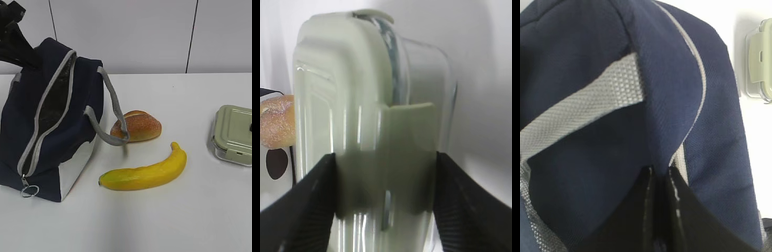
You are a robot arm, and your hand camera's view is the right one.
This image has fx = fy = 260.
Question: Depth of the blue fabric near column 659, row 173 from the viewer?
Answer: The range from the camera to the blue fabric near column 659, row 173 is 11 cm.

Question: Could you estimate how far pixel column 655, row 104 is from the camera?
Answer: The depth at pixel column 655, row 104 is 9 cm.

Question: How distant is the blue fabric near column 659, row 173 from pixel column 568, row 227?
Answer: The distance of pixel column 568, row 227 from the blue fabric near column 659, row 173 is about 6 cm.

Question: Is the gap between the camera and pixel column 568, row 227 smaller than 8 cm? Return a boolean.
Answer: false

